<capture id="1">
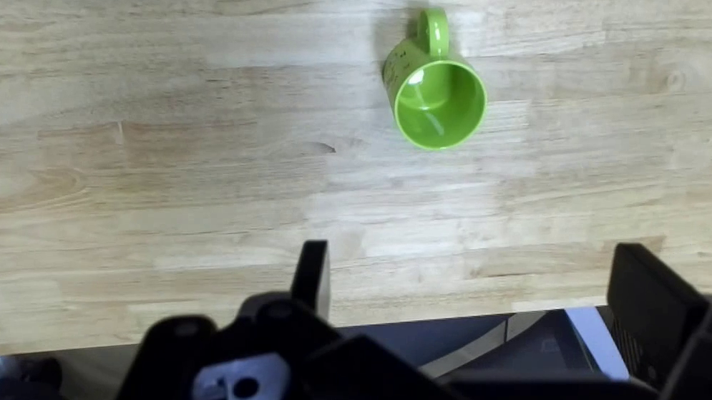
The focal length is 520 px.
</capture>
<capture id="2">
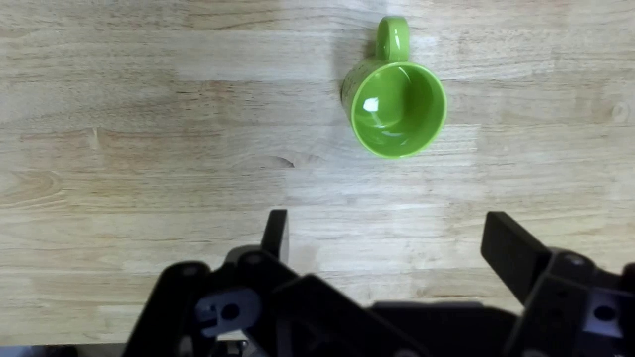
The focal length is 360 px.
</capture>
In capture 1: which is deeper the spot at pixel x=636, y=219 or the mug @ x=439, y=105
The spot at pixel x=636, y=219.

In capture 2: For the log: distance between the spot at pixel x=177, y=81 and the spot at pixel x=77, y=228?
About 9.3 inches.

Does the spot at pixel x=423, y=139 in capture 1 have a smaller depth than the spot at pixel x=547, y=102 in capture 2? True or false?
False.

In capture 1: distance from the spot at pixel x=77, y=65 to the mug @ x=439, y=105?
About 14.4 inches.

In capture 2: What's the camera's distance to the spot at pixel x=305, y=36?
About 15.0 inches.

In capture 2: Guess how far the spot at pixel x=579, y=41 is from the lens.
About 15.5 inches.

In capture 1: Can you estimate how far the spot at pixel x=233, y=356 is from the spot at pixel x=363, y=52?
About 18.2 inches.

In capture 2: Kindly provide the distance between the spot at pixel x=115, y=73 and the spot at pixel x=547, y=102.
About 18.9 inches.

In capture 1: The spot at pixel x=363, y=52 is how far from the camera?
About 21.1 inches.

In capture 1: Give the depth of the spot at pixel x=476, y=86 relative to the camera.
About 18.9 inches.

